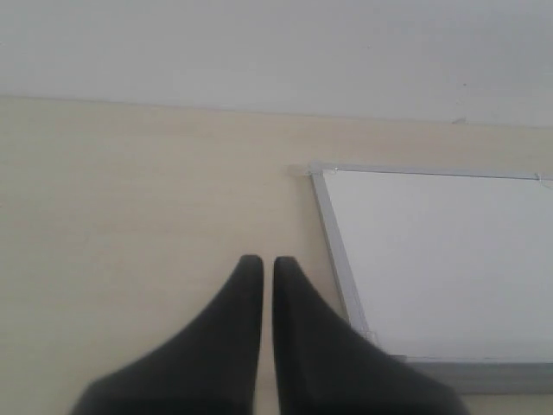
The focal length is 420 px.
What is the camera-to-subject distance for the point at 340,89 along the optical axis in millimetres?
683

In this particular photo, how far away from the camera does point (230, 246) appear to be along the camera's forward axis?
1.350 feet

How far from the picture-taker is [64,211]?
43.1 centimetres

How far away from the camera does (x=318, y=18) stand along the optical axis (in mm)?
611

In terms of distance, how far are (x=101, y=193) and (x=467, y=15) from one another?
561 millimetres

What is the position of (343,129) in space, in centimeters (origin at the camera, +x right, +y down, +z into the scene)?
(10.9, -9.4, 67.7)

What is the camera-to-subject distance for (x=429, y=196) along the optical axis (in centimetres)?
52.6

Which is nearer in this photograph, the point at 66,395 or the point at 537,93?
the point at 66,395

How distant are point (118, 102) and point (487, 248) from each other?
0.548m

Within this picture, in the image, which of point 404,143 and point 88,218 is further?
point 404,143

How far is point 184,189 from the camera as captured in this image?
485 millimetres

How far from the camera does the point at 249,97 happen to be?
2.217ft

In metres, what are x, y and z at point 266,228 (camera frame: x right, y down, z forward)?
(-0.009, 0.042, 0.441)

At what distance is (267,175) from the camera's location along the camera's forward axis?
0.532 metres

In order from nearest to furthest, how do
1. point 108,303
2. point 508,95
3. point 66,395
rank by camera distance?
point 66,395, point 108,303, point 508,95

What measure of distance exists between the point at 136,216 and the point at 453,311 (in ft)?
1.025

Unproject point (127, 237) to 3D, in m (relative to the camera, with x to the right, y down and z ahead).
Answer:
(-0.141, 0.047, 0.408)

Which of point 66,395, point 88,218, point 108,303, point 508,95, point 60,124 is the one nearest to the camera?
point 66,395

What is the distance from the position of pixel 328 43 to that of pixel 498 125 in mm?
346

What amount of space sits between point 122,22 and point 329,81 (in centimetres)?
31.3

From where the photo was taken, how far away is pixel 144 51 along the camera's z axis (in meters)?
0.617

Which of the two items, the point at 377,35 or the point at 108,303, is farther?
the point at 377,35

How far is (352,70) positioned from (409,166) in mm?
183
